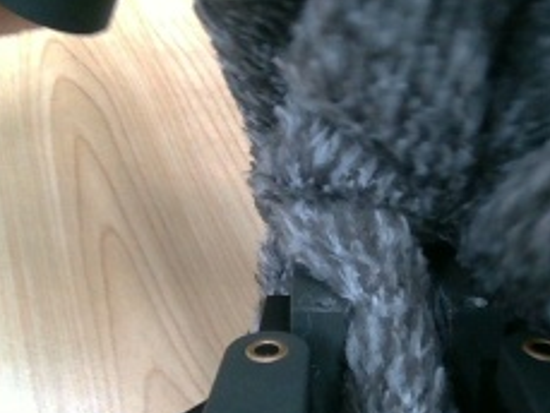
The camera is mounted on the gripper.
* **viewer distance to the spot at pixel column 219, row 178:** 8.2 inches
* **3D distance between the spot at pixel column 116, row 25 and the spot at pixel column 18, row 104:** 2.4 inches
* **line length the spot at pixel column 219, row 178 to the spot at pixel column 152, row 1:** 4.7 inches
* **greater camera distance (the spot at pixel column 87, row 411, the spot at pixel column 152, row 1):** The spot at pixel column 152, row 1
* **the spot at pixel column 414, row 358 or the spot at pixel column 116, row 25 farther away:** The spot at pixel column 116, row 25
